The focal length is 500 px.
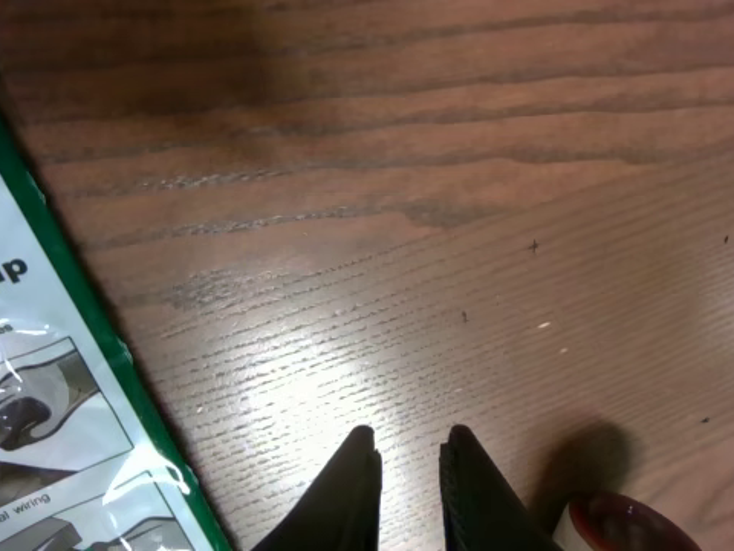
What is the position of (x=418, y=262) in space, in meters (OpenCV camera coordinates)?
(0.018, -0.005, 0.175)

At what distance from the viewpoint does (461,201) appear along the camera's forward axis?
173mm

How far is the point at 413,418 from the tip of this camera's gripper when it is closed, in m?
0.10

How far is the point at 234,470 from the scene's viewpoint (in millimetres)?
180

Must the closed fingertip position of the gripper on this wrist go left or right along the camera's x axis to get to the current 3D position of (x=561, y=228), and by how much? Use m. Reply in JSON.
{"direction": "right", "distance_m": 0.069}

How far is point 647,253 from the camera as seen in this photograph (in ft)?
0.67

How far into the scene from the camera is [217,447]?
6.89 inches

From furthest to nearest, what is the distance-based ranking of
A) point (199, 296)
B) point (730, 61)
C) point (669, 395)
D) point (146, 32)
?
1. point (669, 395)
2. point (730, 61)
3. point (199, 296)
4. point (146, 32)

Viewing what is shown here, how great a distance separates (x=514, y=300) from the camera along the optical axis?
0.19m

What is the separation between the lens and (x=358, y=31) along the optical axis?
5.80 inches

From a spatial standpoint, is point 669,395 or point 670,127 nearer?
point 670,127

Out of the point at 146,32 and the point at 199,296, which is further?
the point at 199,296

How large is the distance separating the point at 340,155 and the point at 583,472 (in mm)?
193

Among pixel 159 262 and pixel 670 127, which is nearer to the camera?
pixel 159 262

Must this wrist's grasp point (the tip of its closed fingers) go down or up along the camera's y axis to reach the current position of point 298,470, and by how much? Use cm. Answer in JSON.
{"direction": "down", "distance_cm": 3.9}

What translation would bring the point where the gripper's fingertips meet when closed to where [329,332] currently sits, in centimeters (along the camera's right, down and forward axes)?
(-2.0, -1.4, 7.9)

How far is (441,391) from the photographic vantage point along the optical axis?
19.5cm

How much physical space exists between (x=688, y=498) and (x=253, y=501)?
247 mm

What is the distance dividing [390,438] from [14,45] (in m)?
0.17

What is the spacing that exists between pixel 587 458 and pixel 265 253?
185 millimetres

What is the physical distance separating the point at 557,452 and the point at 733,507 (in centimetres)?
16.4

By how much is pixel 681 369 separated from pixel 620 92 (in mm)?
143

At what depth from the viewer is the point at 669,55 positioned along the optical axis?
0.589 ft

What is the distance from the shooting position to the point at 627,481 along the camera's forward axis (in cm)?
24.7

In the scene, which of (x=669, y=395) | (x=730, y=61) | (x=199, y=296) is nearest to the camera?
(x=199, y=296)

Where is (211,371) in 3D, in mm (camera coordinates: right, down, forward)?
(-50, 31, 166)

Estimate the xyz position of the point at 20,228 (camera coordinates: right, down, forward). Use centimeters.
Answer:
(-8.5, -1.1, 12.9)
